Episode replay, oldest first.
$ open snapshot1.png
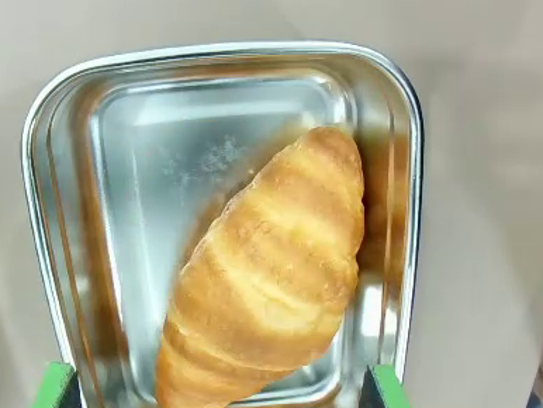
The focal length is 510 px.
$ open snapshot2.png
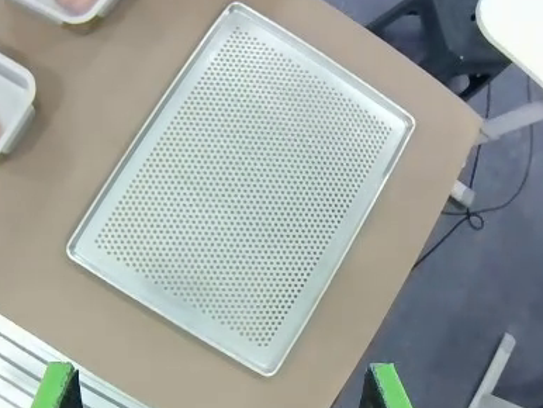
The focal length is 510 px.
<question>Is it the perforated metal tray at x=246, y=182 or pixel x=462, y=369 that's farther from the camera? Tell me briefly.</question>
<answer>It would be pixel x=462, y=369.</answer>
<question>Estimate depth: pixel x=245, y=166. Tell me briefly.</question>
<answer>That's 65.2 centimetres.</answer>
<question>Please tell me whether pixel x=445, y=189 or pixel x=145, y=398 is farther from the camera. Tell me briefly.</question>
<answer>My answer is pixel x=445, y=189.</answer>
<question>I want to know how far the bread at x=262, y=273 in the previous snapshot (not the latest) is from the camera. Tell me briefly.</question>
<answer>That's 18.0 centimetres.</answer>
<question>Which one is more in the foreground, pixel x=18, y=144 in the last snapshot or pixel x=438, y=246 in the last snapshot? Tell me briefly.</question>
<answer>Pixel x=18, y=144 in the last snapshot is the nearer one.</answer>
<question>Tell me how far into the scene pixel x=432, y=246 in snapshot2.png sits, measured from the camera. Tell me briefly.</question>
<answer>Its depth is about 163.9 centimetres.</answer>
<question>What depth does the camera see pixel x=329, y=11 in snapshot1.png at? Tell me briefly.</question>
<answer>I'd say 19.8 centimetres.</answer>
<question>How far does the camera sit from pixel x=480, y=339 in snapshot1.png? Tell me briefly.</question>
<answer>Looks like 25.9 centimetres.</answer>
